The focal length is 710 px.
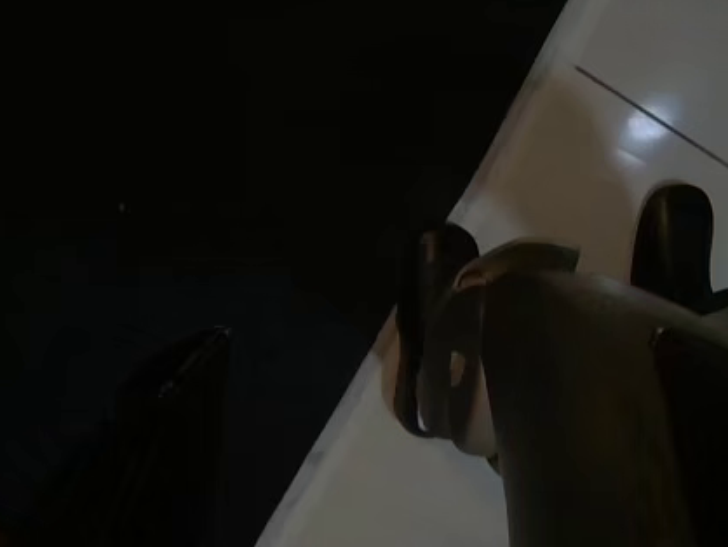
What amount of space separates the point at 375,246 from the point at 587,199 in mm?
196

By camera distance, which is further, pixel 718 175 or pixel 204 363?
pixel 718 175

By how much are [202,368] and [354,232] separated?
0.524 meters

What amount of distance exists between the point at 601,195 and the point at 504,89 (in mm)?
131

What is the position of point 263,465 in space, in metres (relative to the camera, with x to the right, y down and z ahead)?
(-0.089, 0.173, 0.642)

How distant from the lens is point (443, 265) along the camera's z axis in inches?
23.57

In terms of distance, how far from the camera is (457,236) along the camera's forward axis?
606 millimetres

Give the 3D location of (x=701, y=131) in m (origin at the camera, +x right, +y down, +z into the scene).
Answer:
(0.305, -0.129, 0.627)

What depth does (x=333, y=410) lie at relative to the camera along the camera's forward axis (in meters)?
0.643

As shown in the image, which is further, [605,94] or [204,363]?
[605,94]

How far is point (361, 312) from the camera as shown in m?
0.628

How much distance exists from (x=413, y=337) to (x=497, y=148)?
0.180 metres

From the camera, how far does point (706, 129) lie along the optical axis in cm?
62.8

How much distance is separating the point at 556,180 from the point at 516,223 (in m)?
0.053

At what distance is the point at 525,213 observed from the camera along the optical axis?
24.75 inches

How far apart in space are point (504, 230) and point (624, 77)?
0.561 ft

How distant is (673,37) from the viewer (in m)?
0.613

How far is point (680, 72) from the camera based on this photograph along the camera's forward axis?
2.029 feet

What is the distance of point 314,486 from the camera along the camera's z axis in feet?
2.154

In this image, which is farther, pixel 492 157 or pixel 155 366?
pixel 492 157

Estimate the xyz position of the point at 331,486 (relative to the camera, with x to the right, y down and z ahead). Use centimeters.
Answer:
(-2.9, 19.8, 65.9)
